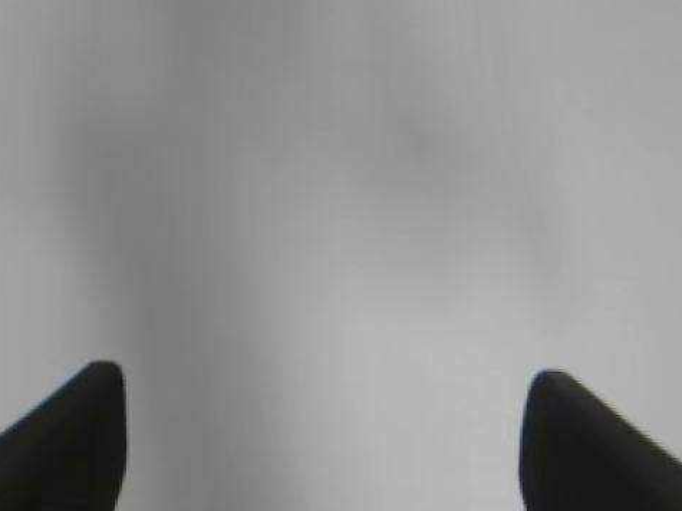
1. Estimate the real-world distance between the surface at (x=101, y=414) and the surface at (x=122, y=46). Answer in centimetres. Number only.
14.7
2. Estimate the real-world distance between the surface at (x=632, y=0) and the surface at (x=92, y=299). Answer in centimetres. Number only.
19.0
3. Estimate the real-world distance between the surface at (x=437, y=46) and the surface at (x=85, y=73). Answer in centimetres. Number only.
11.1
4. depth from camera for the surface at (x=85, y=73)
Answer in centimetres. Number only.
22.0
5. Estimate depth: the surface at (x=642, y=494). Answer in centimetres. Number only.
8.6
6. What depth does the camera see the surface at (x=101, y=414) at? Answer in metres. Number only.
0.106
